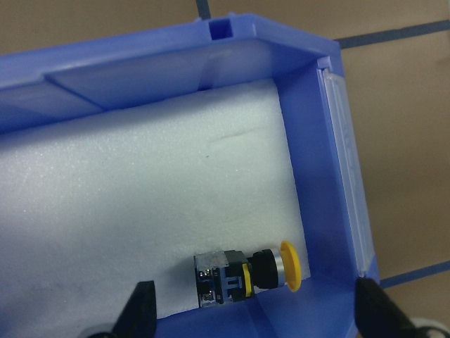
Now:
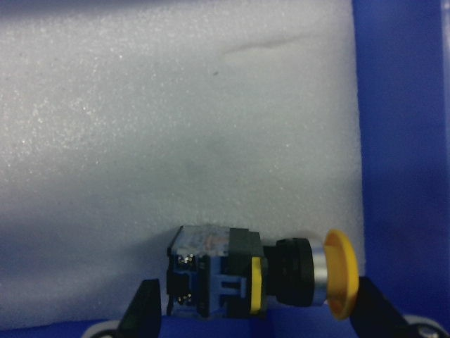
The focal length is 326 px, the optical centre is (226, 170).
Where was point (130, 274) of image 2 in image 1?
[166, 287]
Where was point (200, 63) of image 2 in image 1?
[197, 150]
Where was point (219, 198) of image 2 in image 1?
[217, 230]
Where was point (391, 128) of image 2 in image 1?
[310, 178]
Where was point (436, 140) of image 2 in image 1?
[333, 186]
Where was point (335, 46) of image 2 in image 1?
[274, 132]
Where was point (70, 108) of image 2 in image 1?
[118, 188]
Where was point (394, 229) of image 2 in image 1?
[320, 233]
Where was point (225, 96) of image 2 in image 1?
[214, 168]
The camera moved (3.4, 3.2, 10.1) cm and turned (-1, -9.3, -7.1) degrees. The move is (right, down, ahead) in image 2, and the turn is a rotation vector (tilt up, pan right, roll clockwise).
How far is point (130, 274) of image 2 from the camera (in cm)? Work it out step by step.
Same point in image 1: (166, 287)
Lens distortion: small
Corrected for the turn = (166, 287) rotated by (1, 9.3, 7.1) degrees = (206, 274)
Disparity in x = 206 − 130 = 76 px
Pixels from centre = 206 − 226 = -20 px
Depth = (focal length × move right − pixels from centre × move ahead) ÷ disparity = (326 × 3.4 − (-20) × 10.1) ÷ 76 = (1108.4 − (-202)) ÷ 76 = 1310.4 ÷ 76 = 17.2 cm
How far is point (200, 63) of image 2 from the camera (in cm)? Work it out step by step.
Same point in image 1: (197, 150)
Lens distortion: small
Corrected for the turn = (197, 150) rotated by (1, 9.3, 7.1) degrees = (253, 144)
Disparity in y = 144 − 63 = 81 px
Pixels from centre = 144 − 170 = -26 px
Depth = (focal length × move down − pixels from centre × move ahead) ÷ disparity = (326 × 3.2 − (-26) × 10.1) ÷ 81 = (1043.2 − (-262.6)) ÷ 81 = 1305.8 ÷ 81 = 16.1 cm
